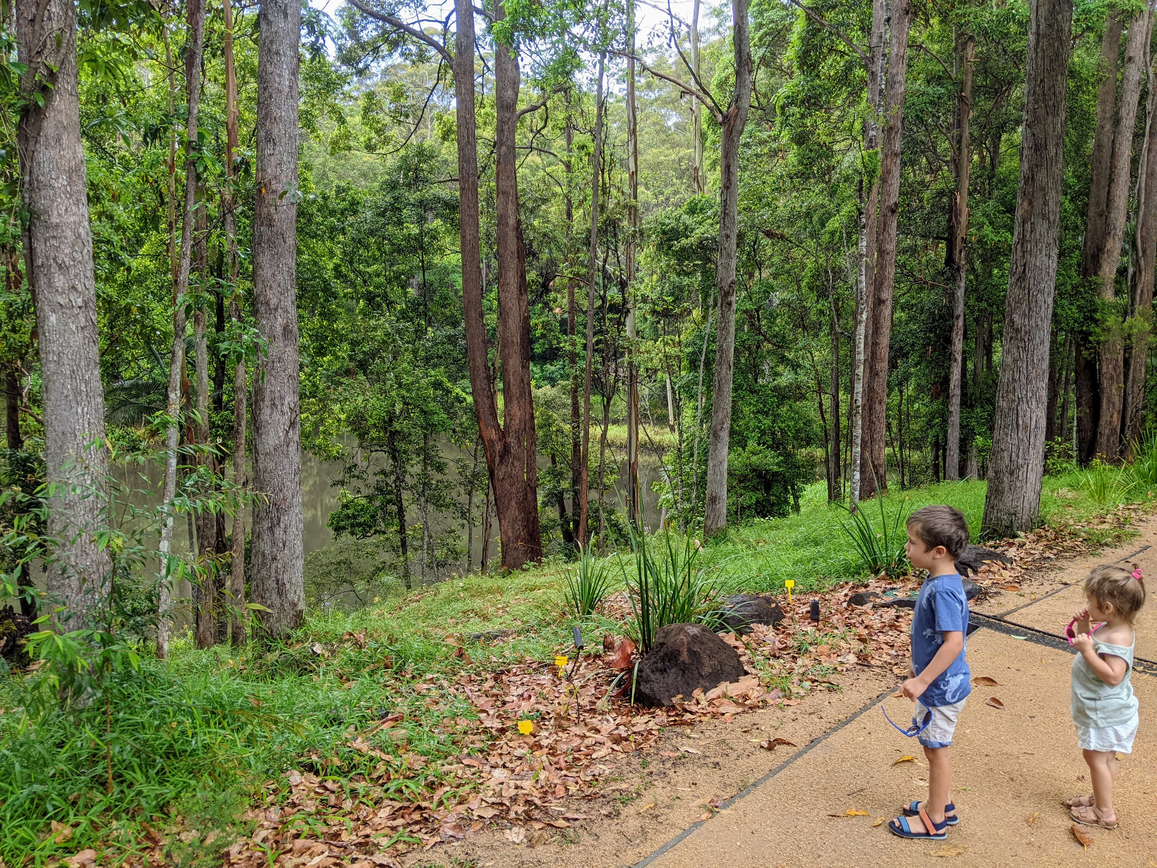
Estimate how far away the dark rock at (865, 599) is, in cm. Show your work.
Edges: (847, 600), (879, 596)
True size ≈ 26.1 cm
Size in pixels = √((879 - 847)² + (600 - 596)²) = 32 px
Focal length ≈ 690 px
Distance from the camera = focal length · true size / size in pixels = 690 · 26.1 / 32 = 562.8 cm
